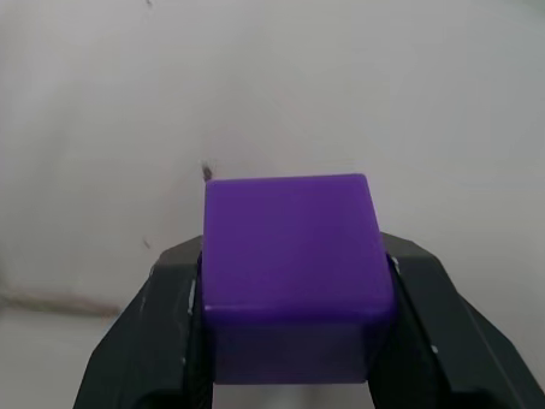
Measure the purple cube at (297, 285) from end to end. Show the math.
Real span ≈ 3.7 cm
Opposite edges: (293, 177), (301, 382)
Span in pixels = √((301 - 293)² + (382 - 177)²) = 205 px
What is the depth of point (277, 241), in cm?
7.5
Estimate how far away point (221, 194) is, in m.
0.084
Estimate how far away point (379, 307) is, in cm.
6.7
